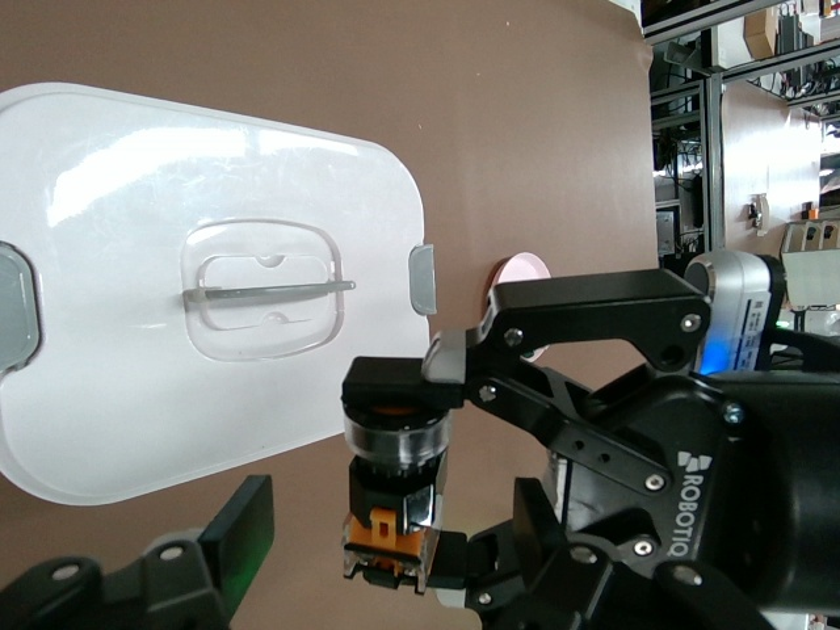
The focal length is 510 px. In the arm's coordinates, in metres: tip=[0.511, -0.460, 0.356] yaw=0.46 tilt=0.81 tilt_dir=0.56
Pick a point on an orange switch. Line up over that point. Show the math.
Orange switch: pixel (390, 488)
Spot straight below the gripper: (392, 512)
Offset right in the picture ~ -0.010 m
Offset up in the picture ~ 0.013 m
Picture right, in the arm's axes = (cos(yaw), sin(yaw)) = (cos(0.46), sin(0.46)) = (0.896, 0.444)
Picture up, in the arm's axes = (-sin(yaw), cos(yaw)) = (-0.444, 0.896)
Move = offset right * picture right + offset up * picture up = -0.010 * (0.896, 0.444) + 0.013 * (-0.444, 0.896) = (-0.015, 0.007) m
Goal = tip + move = (0.511, -0.460) + (-0.015, 0.007) = (0.496, -0.453) m
Distance to move = sqrt((-0.015)**2 + 0.007**2) = 0.017 m
Already lined up (within 0.02 m)? 0.017 < 0.02, so yes
